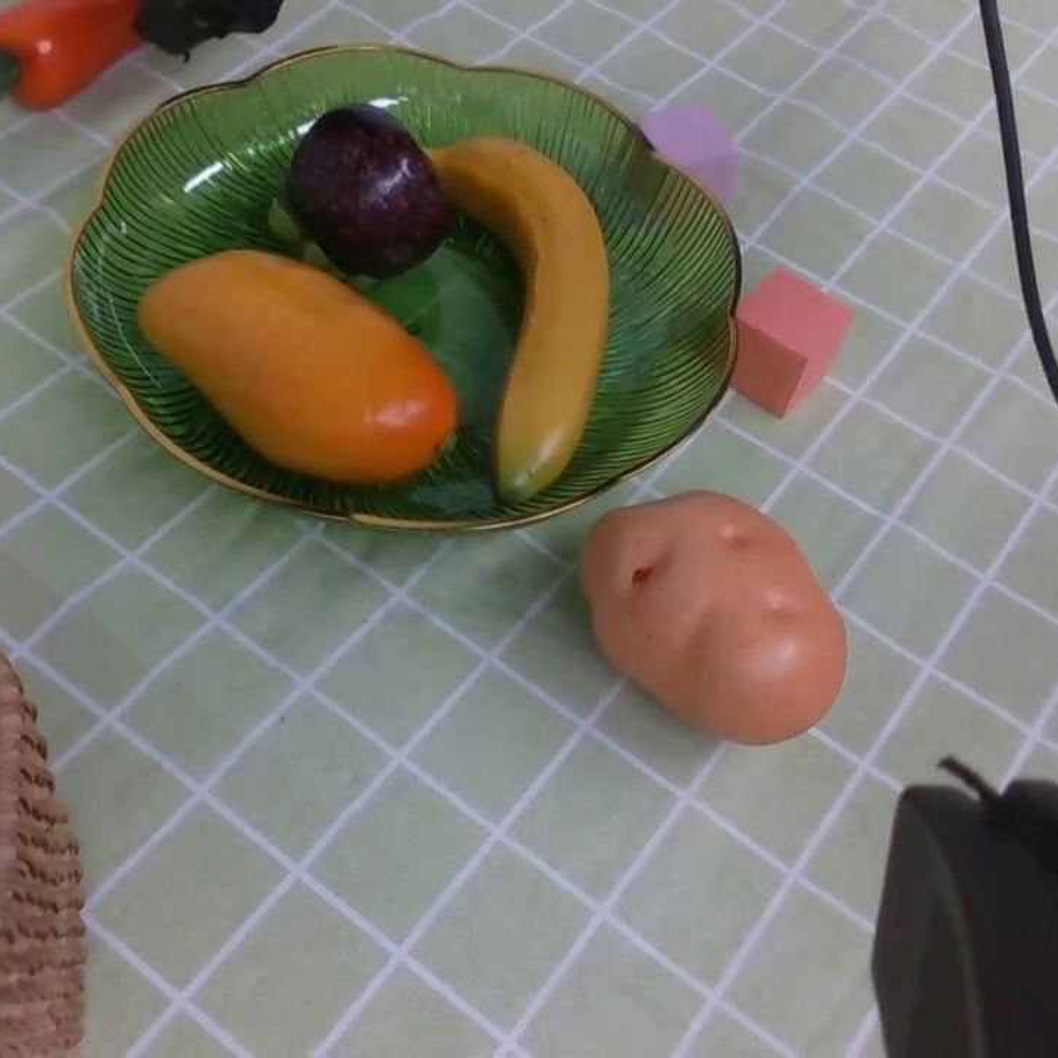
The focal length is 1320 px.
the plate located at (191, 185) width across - 9.7 inches
